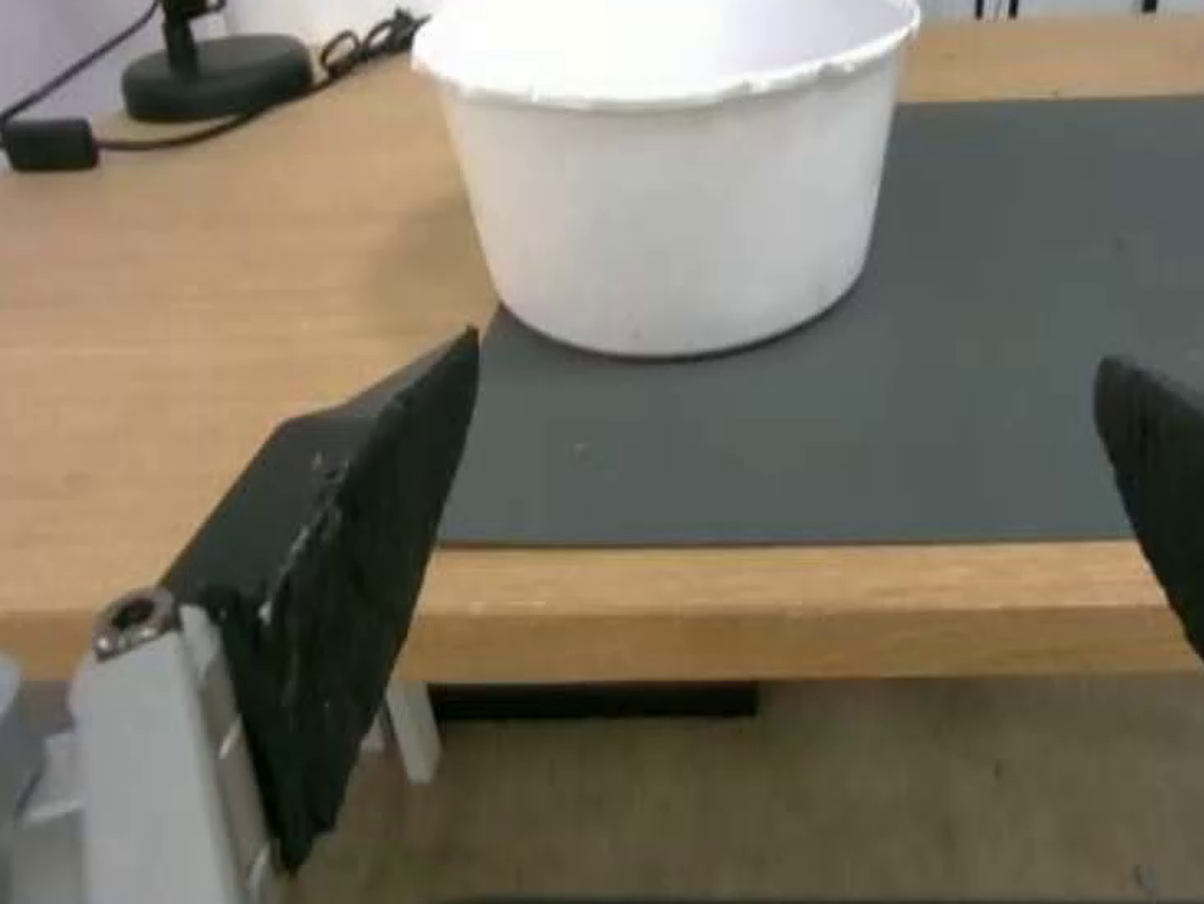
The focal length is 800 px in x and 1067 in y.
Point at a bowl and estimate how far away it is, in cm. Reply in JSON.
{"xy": [674, 156], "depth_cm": 29.5}
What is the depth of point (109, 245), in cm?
47.4
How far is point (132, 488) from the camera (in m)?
0.310
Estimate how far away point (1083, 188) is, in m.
0.473
